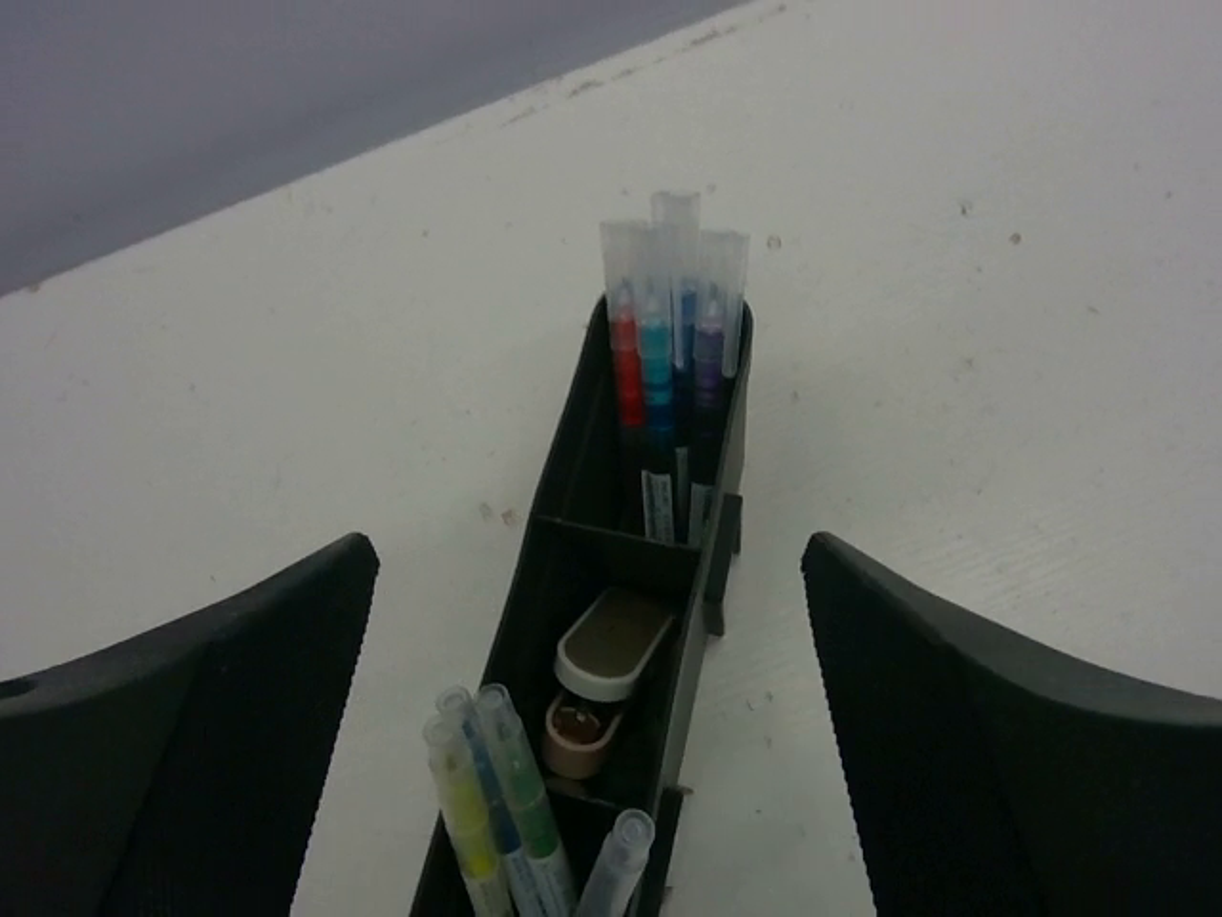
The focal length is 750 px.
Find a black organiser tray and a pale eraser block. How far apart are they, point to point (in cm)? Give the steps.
Black organiser tray: at (545, 497), depth ~ 21.4 cm
Pale eraser block: at (611, 644), depth ~ 22.0 cm
Offset across the image ~ 4.8 cm
Depth offset = 22.0 - 21.4 = 0.6 cm
Distance = sqrt(offset across the image**2 + depth offset**2) = sqrt(4.8**2 + 0.6**2) = 4.8 cm
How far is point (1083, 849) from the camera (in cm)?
6.6
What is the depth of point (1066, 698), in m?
0.070
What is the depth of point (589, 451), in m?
0.235
